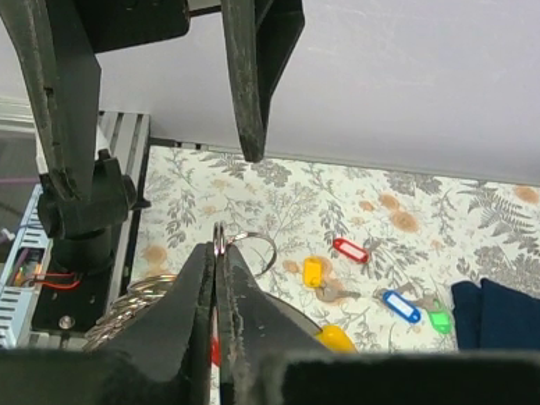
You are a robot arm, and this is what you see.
[INFO] point x=113, y=263 observed depth: 23.6 inches.
[INFO] closer one (point x=262, y=302, point x=319, y=166): Point x=262, y=302.
[INFO] lens-to-point x=22, y=233 distance: 24.4 inches.
[INFO] proximity winner point x=466, y=294 vs point x=60, y=227: Point x=60, y=227.
[INFO] camera range to point x=352, y=279: 26.5 inches.
[INFO] true distance point x=466, y=294 to point x=262, y=302: 24.4 inches.
